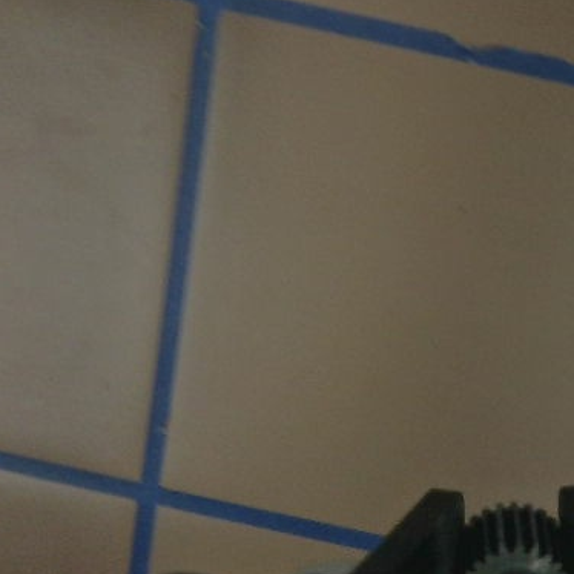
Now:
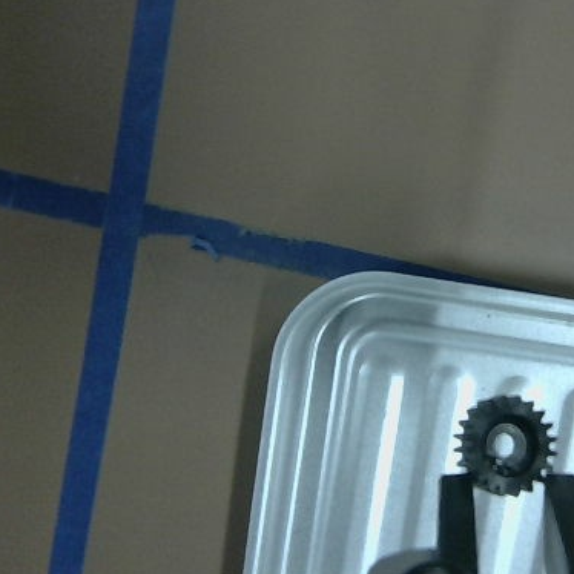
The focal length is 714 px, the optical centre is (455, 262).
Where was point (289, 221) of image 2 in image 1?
out of view
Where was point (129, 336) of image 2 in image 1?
out of view
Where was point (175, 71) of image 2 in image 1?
out of view
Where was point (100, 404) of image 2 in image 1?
out of view
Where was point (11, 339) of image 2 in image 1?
out of view
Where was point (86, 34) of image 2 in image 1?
out of view
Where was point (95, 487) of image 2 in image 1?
out of view
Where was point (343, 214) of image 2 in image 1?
out of view
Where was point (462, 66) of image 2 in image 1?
out of view
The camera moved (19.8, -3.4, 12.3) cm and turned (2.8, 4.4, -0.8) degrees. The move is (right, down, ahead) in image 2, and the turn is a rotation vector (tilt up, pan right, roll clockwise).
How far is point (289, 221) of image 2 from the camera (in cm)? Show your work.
In image 1: out of view, so can't triangulate
Depth by eye ≈ 20.2 cm
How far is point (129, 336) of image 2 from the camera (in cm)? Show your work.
In image 1: out of view, so can't triangulate
Depth by eye ≈ 20.5 cm
